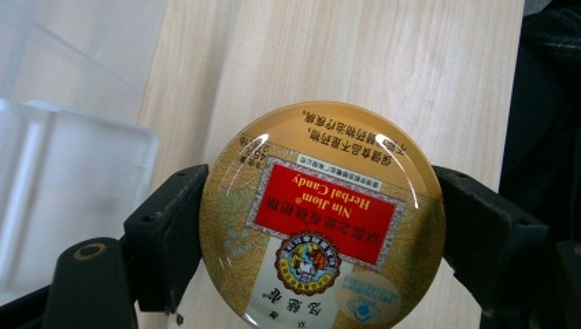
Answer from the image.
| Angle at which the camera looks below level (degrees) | 86 |
